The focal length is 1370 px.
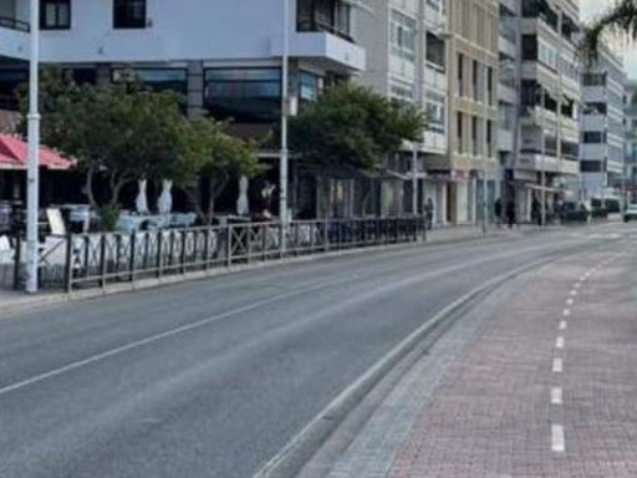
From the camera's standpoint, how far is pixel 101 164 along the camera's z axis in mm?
34912

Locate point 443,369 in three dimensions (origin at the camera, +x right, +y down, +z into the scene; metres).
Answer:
(1.34, 1.40, 14.77)

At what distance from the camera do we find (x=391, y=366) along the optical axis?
1540 centimetres

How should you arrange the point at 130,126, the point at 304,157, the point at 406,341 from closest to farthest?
the point at 406,341
the point at 130,126
the point at 304,157

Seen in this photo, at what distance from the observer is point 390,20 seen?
230 feet

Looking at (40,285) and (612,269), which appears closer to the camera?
(40,285)

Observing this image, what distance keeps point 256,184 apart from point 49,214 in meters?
28.1

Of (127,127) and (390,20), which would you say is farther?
(390,20)

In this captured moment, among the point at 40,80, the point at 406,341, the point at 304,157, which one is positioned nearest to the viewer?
the point at 406,341

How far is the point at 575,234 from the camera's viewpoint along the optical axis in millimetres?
75137

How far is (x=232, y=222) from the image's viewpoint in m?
38.8

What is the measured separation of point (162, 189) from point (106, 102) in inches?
757

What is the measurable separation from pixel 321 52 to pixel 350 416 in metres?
48.3

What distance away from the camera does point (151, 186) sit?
5624cm

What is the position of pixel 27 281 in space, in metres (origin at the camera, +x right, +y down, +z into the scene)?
(-5.36, 0.79, 25.22)

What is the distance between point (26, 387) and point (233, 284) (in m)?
16.1

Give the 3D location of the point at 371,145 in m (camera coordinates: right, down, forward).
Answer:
(2.04, -3.63, 52.88)

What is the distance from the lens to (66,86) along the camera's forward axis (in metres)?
44.9

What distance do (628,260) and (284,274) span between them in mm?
13804

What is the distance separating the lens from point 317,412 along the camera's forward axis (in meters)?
12.2

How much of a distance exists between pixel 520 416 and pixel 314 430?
69.5 inches

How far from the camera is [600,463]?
31.2 feet
